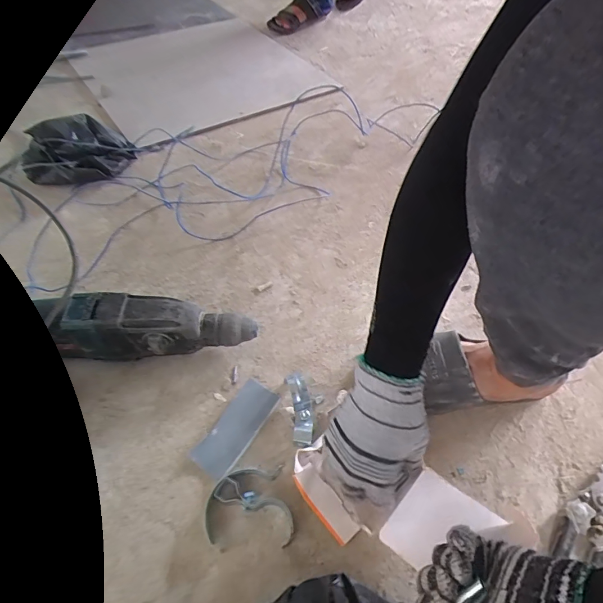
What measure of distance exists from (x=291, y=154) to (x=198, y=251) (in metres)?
0.36

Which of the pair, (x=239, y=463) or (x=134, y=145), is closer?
(x=239, y=463)

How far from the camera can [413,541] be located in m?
0.42

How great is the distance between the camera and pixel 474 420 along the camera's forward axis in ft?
1.79

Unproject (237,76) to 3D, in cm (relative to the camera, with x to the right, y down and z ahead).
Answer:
(-19.8, -69.6, 121.7)

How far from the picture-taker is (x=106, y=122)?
3.611 ft

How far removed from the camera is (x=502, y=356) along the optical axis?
414 mm

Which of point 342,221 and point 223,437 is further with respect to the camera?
point 342,221

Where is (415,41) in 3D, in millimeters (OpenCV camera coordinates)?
(382, -872, 1318)

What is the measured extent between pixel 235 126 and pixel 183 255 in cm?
44.9

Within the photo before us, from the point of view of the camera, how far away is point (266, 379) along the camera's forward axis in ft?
1.88

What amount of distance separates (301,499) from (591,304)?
15.02 inches

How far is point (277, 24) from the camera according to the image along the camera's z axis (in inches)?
55.94

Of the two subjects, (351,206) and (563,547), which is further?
(351,206)

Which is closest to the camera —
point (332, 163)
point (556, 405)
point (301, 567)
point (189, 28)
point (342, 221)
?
point (301, 567)

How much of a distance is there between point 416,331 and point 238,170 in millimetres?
631

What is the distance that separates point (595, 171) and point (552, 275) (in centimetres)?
8.7

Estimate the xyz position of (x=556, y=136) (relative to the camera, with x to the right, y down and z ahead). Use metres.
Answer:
(0.111, -0.072, 0.171)

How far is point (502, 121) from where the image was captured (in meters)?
0.19

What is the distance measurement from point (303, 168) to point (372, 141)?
0.641ft

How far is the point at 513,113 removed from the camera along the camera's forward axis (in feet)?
0.61

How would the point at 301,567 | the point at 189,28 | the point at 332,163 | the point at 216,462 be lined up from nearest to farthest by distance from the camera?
the point at 301,567, the point at 216,462, the point at 332,163, the point at 189,28

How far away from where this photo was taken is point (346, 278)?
0.68 metres
